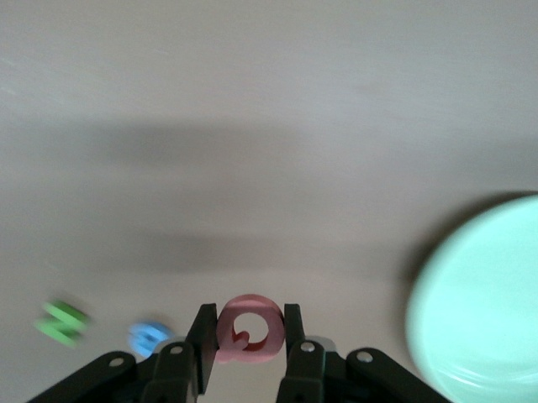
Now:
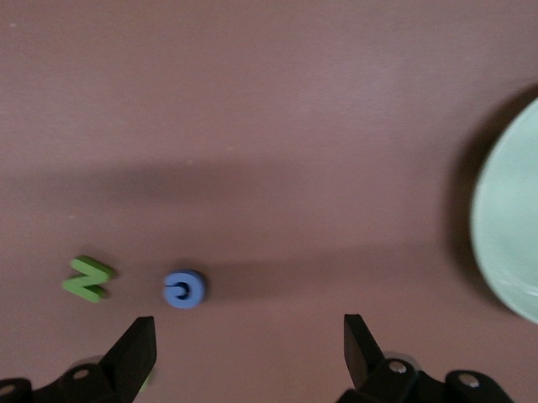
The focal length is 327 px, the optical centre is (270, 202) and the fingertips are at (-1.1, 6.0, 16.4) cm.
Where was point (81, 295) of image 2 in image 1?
[55, 338]
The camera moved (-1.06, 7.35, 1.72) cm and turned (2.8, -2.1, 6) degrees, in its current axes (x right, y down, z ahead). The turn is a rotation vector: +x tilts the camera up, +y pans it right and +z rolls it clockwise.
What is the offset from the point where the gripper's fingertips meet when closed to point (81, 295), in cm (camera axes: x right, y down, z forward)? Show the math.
Same point in image 1: (55, 338)
Lens distortion: small
Corrected for the turn = (55, 338) rotated by (-2.8, 2.1, -6) degrees = (83, 375)
Parallax in y = 375 - 295 = 80 px
Pixels from centre = 375 - 202 = 173 px
Depth = (focal length * move down - pixels from centre * move ahead) / parallax = (327 * 7.35 - 173 * 1.72) / 80 = (2403.45 - 297.56) / 80 = 2105.89 / 80 = 26.3 cm
Right of the camera ~ -15.5 cm
Down from the camera ~ 7.6 cm
Offset = (right, down, depth) - fingertips = (-15.5, 7.6, 26.3) - (-1.1, 6.0, 16.4) = (-14.4, 1.6, 9.9) cm
Is that point where the fingertips would close? no
